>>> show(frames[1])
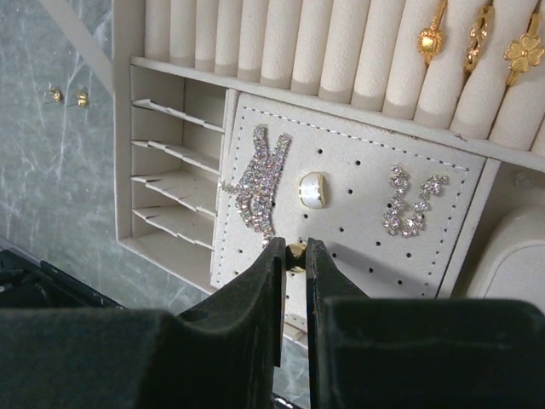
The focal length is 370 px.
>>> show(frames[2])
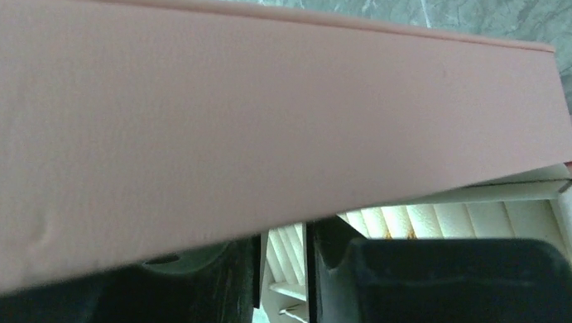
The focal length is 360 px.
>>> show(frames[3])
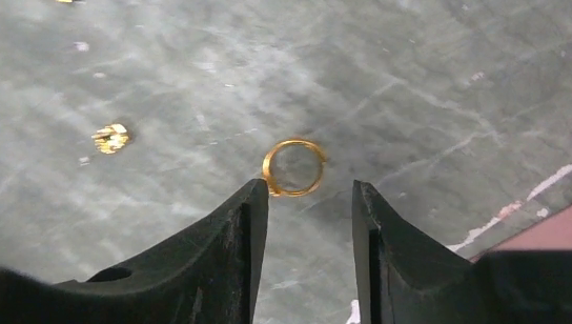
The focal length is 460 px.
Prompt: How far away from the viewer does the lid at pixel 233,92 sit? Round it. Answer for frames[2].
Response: Somewhere near 0.05 meters.

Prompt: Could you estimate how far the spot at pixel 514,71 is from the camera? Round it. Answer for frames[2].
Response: 0.08 meters from the camera.

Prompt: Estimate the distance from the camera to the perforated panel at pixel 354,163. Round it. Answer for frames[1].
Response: Somewhere near 0.14 meters.

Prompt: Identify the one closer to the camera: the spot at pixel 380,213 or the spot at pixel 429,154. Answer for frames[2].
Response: Pretty sure it's the spot at pixel 429,154.

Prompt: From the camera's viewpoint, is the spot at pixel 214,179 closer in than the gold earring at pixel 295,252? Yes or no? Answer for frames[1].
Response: no

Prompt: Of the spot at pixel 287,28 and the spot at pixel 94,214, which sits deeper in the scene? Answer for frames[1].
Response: The spot at pixel 94,214 sits farther back.

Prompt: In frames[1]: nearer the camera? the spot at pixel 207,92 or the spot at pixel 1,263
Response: It looks like the spot at pixel 207,92 is nearer.

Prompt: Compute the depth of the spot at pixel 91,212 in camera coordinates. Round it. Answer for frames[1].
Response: 0.39 meters.

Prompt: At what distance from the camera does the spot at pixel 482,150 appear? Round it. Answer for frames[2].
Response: Maybe 0.07 meters.

